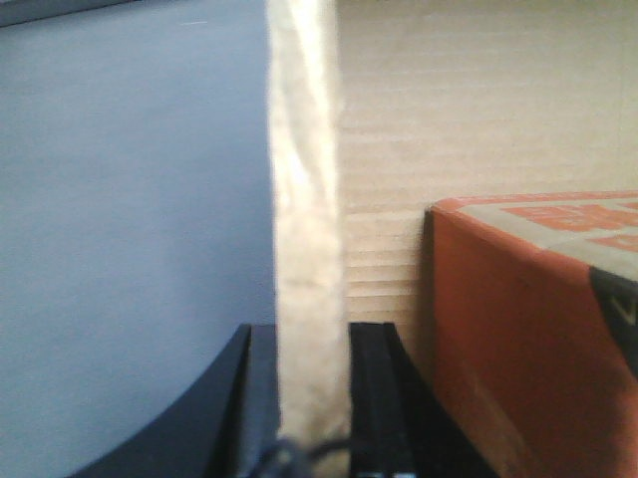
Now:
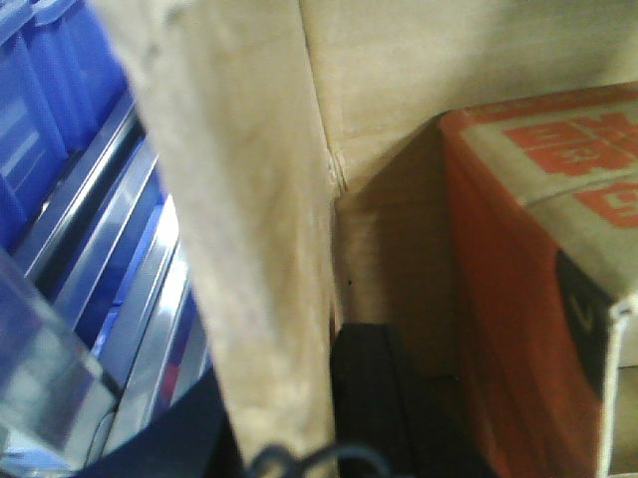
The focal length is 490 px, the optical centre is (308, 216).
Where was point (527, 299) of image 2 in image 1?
[554, 327]
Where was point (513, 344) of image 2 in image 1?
[531, 396]
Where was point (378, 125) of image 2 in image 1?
[376, 210]
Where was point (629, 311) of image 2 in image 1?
out of view
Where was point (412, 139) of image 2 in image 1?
[406, 228]
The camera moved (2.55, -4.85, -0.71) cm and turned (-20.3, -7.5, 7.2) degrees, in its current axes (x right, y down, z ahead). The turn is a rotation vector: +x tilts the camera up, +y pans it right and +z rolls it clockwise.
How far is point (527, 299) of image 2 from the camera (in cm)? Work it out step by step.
In image 1: (554, 327)
Lens distortion: small
Without the rotation = (554, 327) rotated by (20.3, 7.5, -7.2) degrees = (641, 115)
Shift in y = 115 − 299 = -184 px
Pixels from centre = 115 − 216 = -101 px
Depth = (focal length × move down − pixels from centre × move ahead) ÷ shift = (490 × (-4.85) − (-101) × (-0.71)) ÷ (-184) = (-2376.5 − 71.71) ÷ (-184) = -2448.21 ÷ (-184) = 13.3 cm
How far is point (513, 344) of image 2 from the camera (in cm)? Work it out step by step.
In image 1: (531, 396)
Lens distortion: small
Without the rotation = (531, 396) rotated by (20.3, 7.5, -7.2) degrees = (610, 188)
Shift in y = 188 − 344 = -156 px
Pixels from centre = 188 − 216 = -28 px
Depth = (focal length × move down − pixels from centre × move ahead) ÷ shift = (490 × (-4.85) − (-28) × (-0.71)) ÷ (-156) = (-2376.5 − 19.88) ÷ (-156) = -2396.38 ÷ (-156) = 15.4 cm
